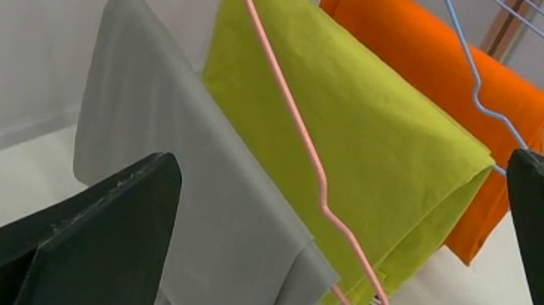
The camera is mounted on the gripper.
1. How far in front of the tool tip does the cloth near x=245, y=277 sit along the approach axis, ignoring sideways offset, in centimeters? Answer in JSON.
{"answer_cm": 7.1}
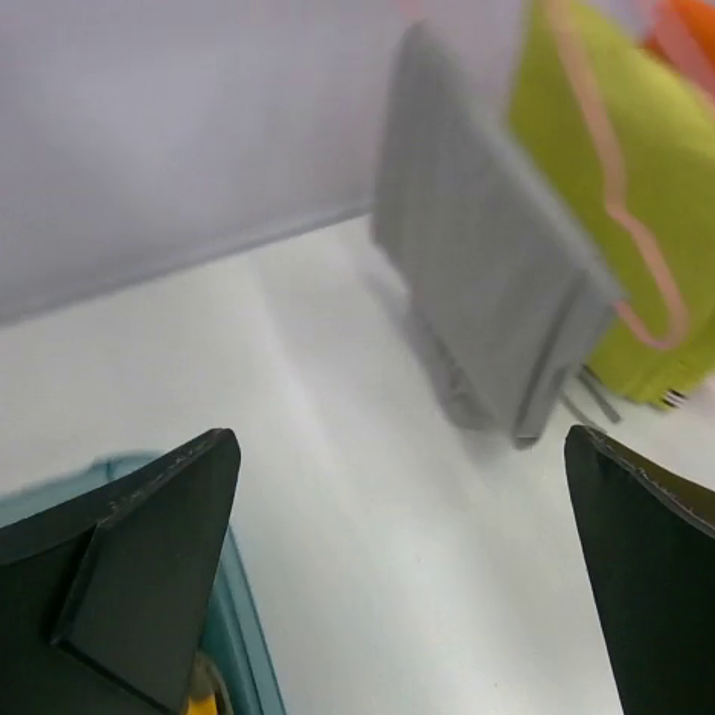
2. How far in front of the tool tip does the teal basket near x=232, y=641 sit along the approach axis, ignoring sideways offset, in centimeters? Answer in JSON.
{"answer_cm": 3.4}
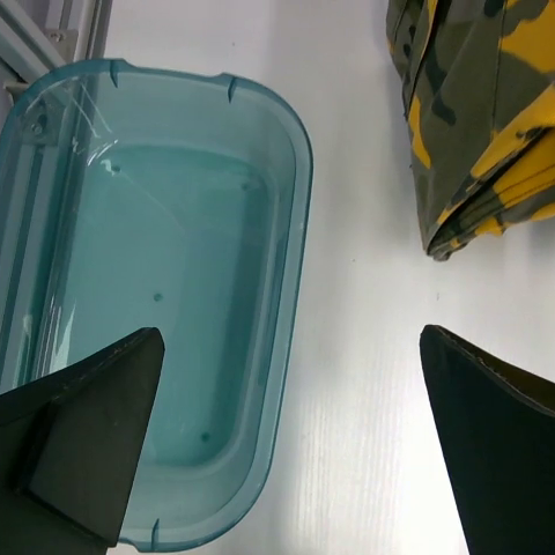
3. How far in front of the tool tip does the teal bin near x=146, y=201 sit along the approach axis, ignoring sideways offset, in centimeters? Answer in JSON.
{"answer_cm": 25.8}
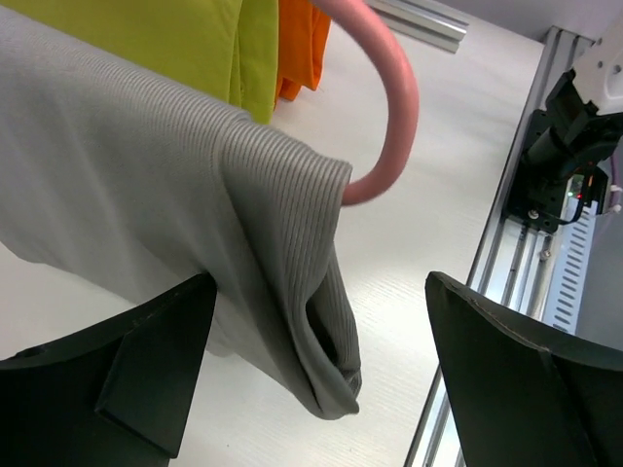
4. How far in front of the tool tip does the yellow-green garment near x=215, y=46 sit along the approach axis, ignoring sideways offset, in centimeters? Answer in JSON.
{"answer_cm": 22.4}
